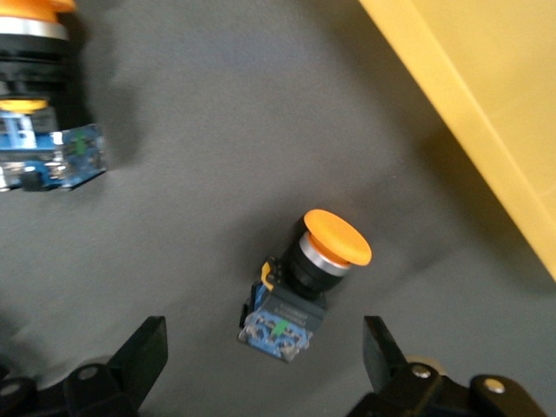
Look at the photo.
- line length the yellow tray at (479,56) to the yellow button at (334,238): 111mm
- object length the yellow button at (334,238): 39mm
